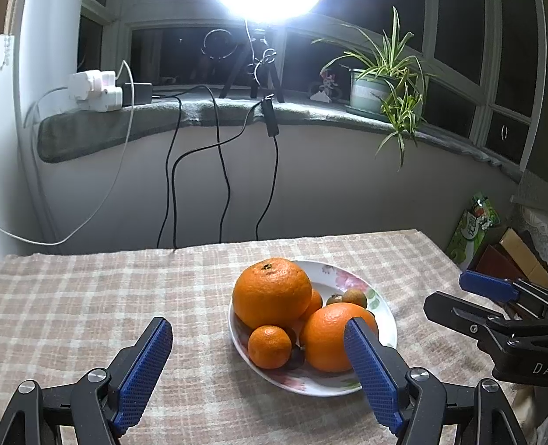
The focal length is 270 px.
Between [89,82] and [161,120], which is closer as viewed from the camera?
[89,82]

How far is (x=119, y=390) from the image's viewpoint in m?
0.059

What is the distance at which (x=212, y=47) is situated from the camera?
1015mm

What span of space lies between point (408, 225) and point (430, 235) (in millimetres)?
135

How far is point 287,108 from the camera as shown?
47.3 cm

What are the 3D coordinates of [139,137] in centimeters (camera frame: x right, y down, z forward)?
(-23.2, -15.4, 41.5)

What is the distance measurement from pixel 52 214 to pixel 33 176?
93 millimetres

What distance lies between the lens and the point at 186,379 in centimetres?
21.0

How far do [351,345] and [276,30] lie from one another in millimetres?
1277

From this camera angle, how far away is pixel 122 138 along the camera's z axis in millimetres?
401

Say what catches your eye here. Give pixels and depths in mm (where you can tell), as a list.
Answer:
- checked tablecloth [88,308]: 255 mm
- potted plant [386,85]
- tripod [257,63]: 469 mm
- power strip [97,89]: 335 mm
- white floral plate [388,321]: 266 mm

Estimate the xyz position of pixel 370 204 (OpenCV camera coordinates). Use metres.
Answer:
(0.236, -0.048, 0.627)

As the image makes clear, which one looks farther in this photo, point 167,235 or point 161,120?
point 167,235

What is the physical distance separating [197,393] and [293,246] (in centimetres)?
27.3

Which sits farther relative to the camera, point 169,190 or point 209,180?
point 209,180

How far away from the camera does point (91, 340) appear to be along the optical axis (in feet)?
0.721

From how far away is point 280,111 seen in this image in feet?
1.529

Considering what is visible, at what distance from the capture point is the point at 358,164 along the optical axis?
56.4 centimetres
